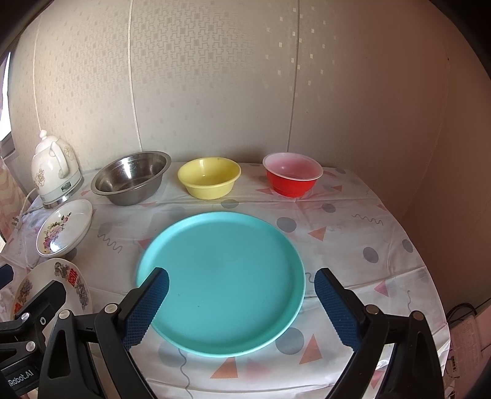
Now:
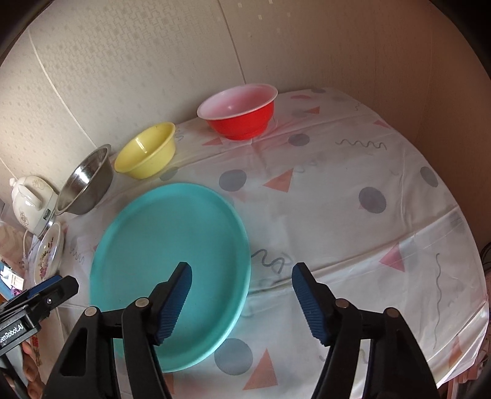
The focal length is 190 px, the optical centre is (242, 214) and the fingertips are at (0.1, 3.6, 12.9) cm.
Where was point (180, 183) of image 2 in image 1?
[244, 214]
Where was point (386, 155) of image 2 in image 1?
[382, 229]
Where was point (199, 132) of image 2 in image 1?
[251, 177]
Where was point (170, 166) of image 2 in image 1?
[228, 198]
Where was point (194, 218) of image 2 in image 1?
[259, 244]
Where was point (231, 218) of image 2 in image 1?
[291, 249]
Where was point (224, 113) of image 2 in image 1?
[276, 170]
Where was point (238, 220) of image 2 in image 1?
[296, 251]
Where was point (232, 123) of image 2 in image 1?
[287, 183]
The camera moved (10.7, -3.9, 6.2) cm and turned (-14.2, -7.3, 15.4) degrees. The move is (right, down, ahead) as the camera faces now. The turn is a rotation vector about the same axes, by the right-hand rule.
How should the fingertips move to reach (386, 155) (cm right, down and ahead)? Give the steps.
Match in image 1: (382, 229)
Lens distortion: too large to triangulate
Depth by eye: about 17.2 cm
Right of the camera: about 17.6 cm
Down from the camera: about -7.2 cm
From the fingertips = (right, down, depth) - fingertips = (17.6, -7.2, 17.2) - (0.1, 3.6, 12.9) = (17.5, -10.8, 4.3) cm
Would the fingertips close on that exact spot? no
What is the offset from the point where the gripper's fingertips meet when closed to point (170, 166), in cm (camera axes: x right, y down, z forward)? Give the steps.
Match in image 1: (228, 198)
Lens distortion: too large to triangulate
Depth by eye: about 25.9 cm
Right of the camera: about -10.6 cm
Down from the camera: about -7.0 cm
From the fingertips = (right, down, depth) - fingertips = (-10.6, -7.0, 25.9) - (0.1, 3.6, 12.9) = (-10.7, -10.6, 13.0) cm
Would the fingertips close on that exact spot? no
